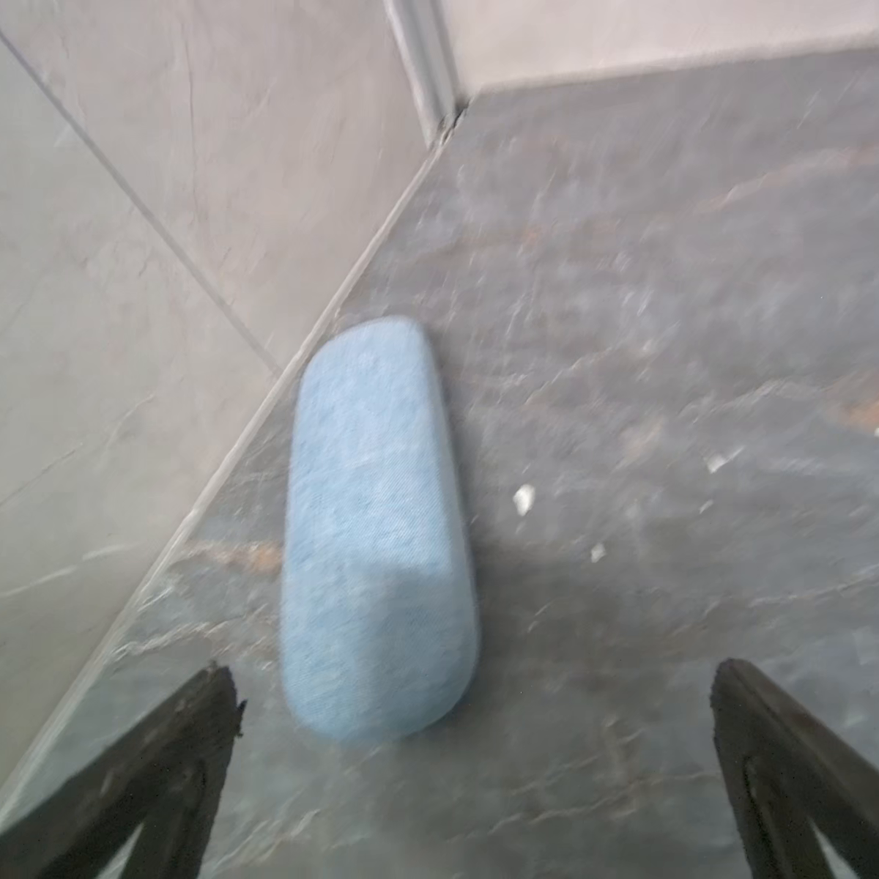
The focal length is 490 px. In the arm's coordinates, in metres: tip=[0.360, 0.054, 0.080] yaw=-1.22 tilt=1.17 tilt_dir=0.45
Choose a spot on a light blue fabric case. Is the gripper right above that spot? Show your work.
Light blue fabric case: pixel (380, 639)
Spot straight below the gripper: (530, 752)
Gap right in the image ~ -0.038 m
Gap up in the image ~ 0.026 m
Image right, in the arm's axes = (cos(yaw), sin(yaw)) = (cos(-1.22), sin(-1.22)) = (0.344, -0.939)
Image up, in the arm's axes = (-sin(yaw), cos(yaw)) = (0.939, 0.344)
Move = gap right * image right + gap up * image up = -0.038 * (0.344, -0.939) + 0.026 * (0.939, 0.344) = (0.011, 0.045) m
Goal = tip + move = (0.360, 0.054) + (0.011, 0.045) = (0.371, 0.099) m
Length of the move = sqrt(0.011**2 + 0.045**2) = 0.046 m
Lined up (within 0.02 m)? 0.046 >= 0.02, so no
